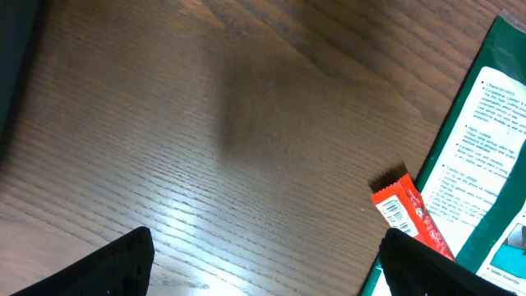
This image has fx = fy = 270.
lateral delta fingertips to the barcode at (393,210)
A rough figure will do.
right 93 millimetres

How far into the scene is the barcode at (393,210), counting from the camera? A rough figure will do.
192 millimetres

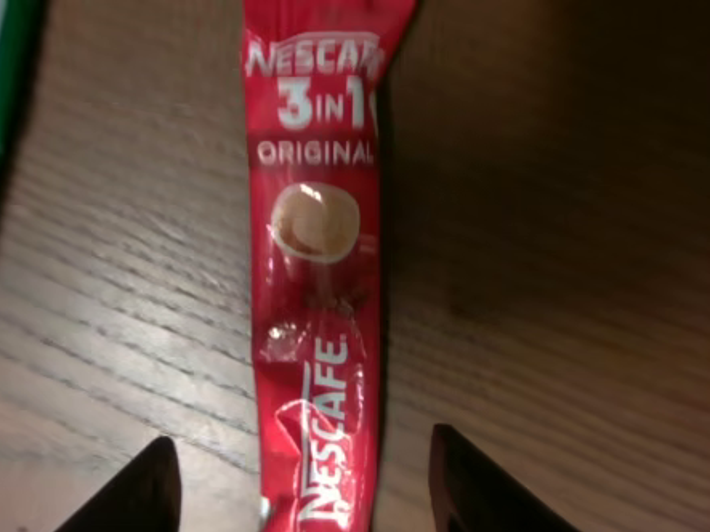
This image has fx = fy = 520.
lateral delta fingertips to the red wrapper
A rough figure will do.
right 5 millimetres

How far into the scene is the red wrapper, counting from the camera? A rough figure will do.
96 millimetres

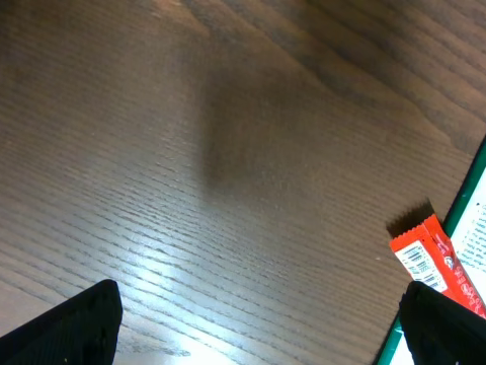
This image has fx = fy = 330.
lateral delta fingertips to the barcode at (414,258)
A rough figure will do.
right 92 millimetres

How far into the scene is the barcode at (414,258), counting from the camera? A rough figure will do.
192 millimetres

